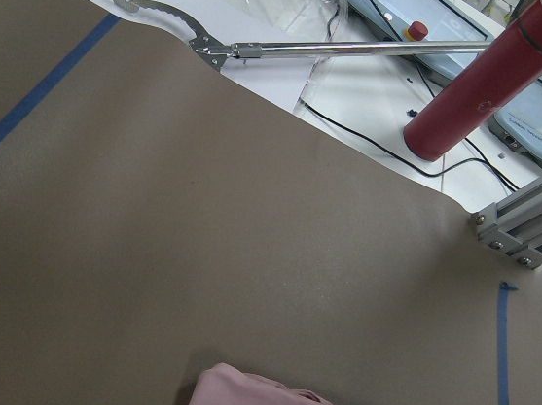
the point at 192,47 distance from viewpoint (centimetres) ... 51.3
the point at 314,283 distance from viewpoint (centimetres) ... 32.2
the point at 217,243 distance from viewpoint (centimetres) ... 30.7
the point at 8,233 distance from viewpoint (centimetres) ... 25.6
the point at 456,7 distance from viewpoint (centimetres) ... 82.3
